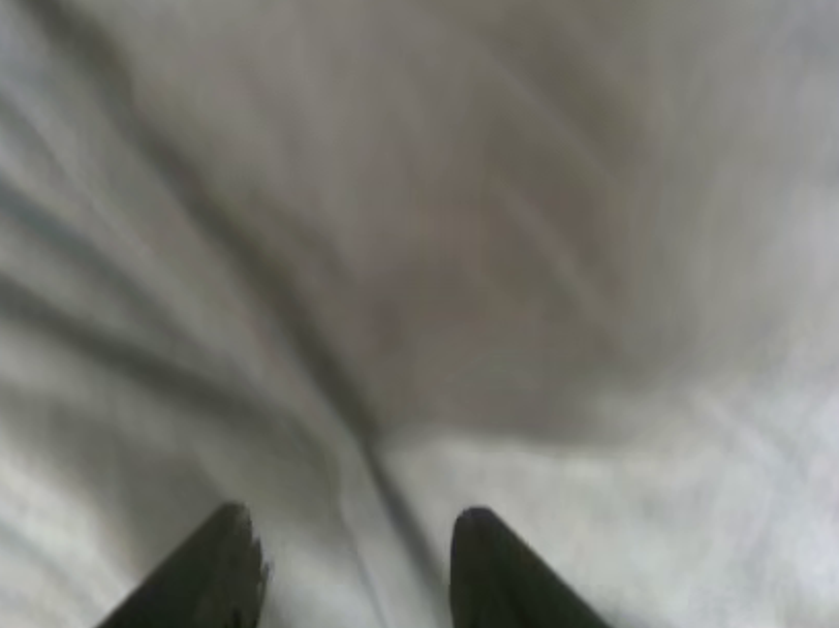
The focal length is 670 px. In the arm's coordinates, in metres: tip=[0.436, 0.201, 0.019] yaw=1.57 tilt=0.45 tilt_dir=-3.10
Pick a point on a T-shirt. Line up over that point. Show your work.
T-shirt: pixel (317, 391)
Where the gripper would land: (354, 494)
Gap right in the image ≈ -0.007 m
Gap up in the image ≈ 0.018 m
Image right, in the arm's axes = (cos(yaw), sin(yaw)) = (cos(1.57), sin(1.57)) = (0.001, 1.000)
Image up, in the arm's axes = (-sin(yaw), cos(yaw)) = (-1.000, 0.001)
Move = gap right * image right + gap up * image up = -0.007 * (0.001, 1.000) + 0.018 * (-1.000, 0.001) = (-0.018, -0.007) m
Goal = tip + move = (0.436, 0.201) + (-0.018, -0.007) = (0.418, 0.194) m
Distance to move = sqrt((-0.018)^2 + (-0.007)^2) = 0.019 m
Lined up before moving (within 0.02 m)? 0.019 < 0.02, so yes
